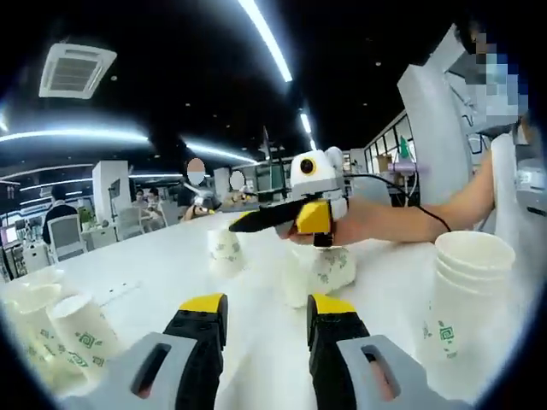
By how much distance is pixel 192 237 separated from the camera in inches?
25.12

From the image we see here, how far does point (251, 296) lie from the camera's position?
227 millimetres

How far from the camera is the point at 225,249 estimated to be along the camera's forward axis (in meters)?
0.310

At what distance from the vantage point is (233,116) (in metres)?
3.348

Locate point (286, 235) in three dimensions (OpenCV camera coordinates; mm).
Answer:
(24, 34, 281)

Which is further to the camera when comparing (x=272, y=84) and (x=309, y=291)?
(x=272, y=84)

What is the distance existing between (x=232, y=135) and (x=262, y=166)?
62.43 inches

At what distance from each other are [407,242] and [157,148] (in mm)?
5039

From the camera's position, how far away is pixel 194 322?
0.069 metres

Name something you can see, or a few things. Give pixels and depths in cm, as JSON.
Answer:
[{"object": "single cup", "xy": [224, 249], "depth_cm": 30.9}]

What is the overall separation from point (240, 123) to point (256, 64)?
186.3cm

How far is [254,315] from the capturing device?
0.607 feet

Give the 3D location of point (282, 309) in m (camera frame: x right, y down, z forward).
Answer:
(0.013, 0.113, 0.192)

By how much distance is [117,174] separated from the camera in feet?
11.123

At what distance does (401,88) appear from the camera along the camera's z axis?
1.976 m

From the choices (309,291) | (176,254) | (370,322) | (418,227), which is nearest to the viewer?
(370,322)

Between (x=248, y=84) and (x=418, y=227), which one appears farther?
(x=248, y=84)

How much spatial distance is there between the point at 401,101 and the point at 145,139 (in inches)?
232.49
